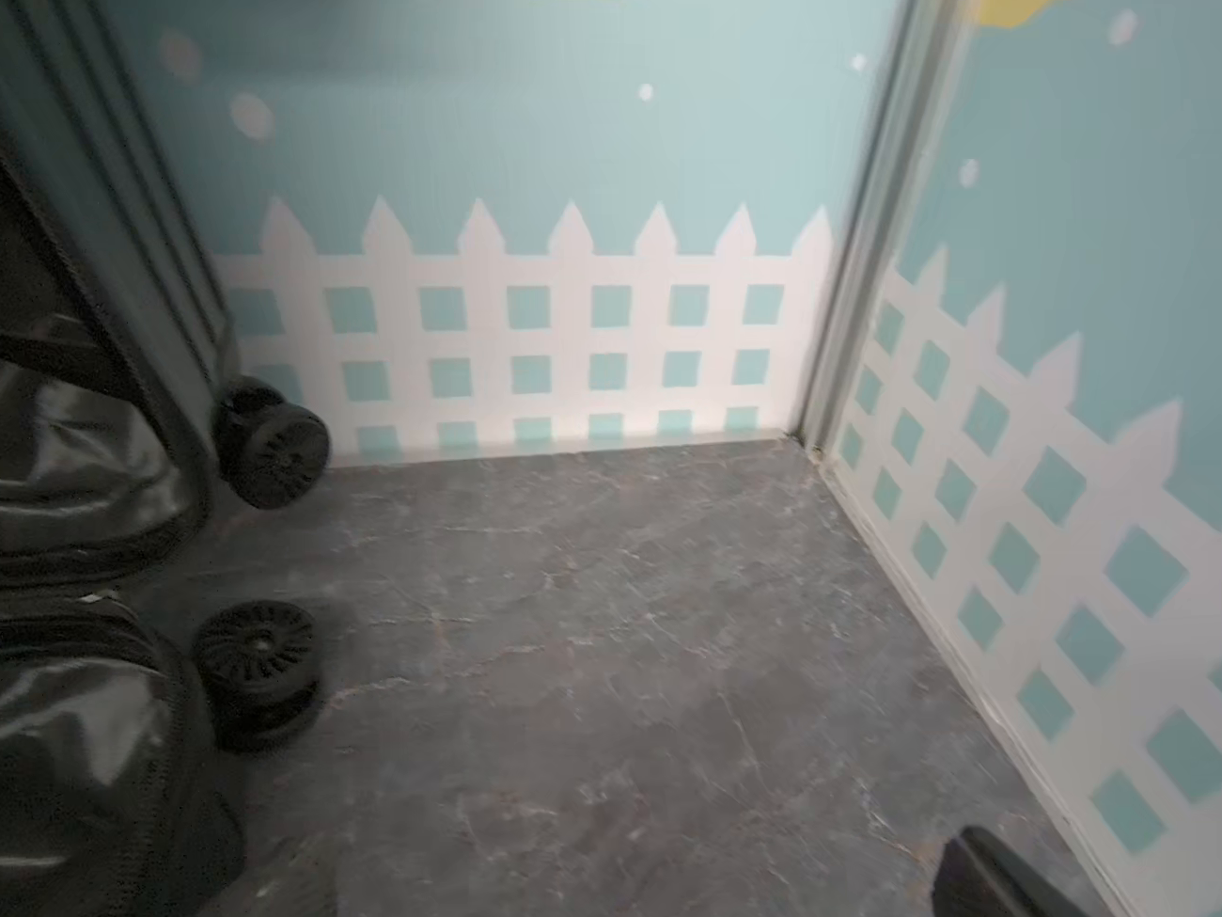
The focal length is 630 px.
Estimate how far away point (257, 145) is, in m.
0.378
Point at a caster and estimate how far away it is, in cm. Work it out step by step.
Pixel: (258, 642)
Edge pixels: (242, 603), (282, 744)
Apparent size = √((282 − 242)² + (744 − 603)²) = 147 px
Actual size ≈ 6.8 cm
Depth = focal length × actual size / apparent size = 630 × 6.8 / 147 = 29.1 cm
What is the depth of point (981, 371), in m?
0.389
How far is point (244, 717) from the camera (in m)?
0.295
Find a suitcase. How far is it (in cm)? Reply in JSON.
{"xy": [1, 403], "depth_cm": 27.0}
